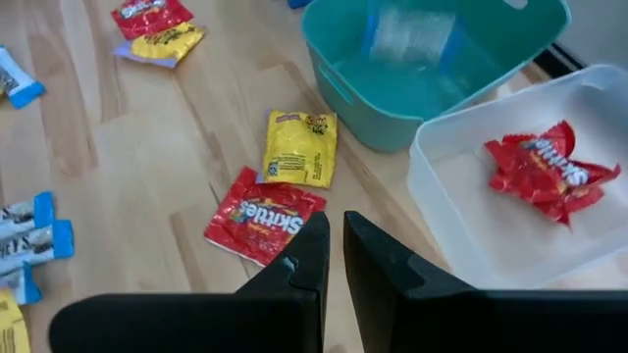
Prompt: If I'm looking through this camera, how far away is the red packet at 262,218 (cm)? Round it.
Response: roughly 27 centimeters

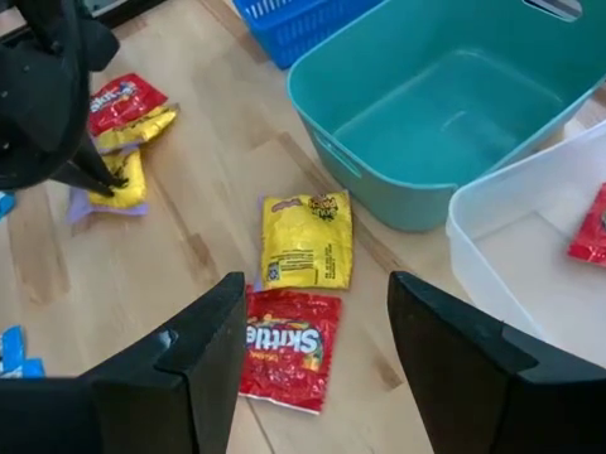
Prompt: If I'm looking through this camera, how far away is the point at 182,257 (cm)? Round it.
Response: roughly 32 centimeters

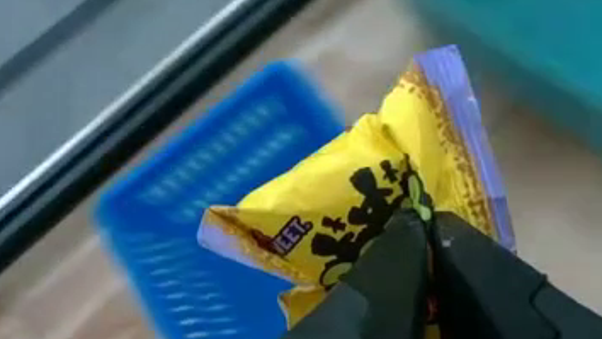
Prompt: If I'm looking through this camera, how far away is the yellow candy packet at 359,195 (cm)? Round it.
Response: roughly 10 centimeters

